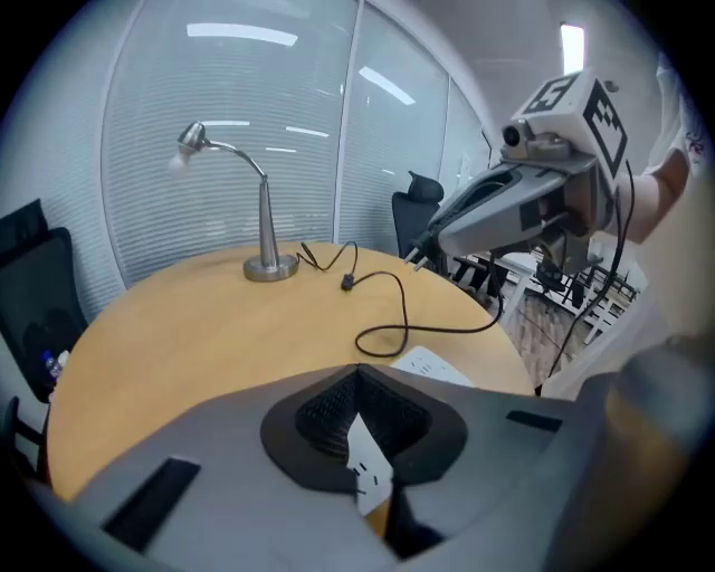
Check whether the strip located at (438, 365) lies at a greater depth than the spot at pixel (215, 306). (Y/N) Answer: N
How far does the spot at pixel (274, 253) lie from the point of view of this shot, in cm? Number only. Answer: 41.6
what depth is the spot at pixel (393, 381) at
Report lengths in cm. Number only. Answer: 7.9
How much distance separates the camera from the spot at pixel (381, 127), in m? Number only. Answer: 0.808
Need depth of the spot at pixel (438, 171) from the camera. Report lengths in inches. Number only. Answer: 52.0
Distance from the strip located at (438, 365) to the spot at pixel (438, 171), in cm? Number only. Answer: 175.6
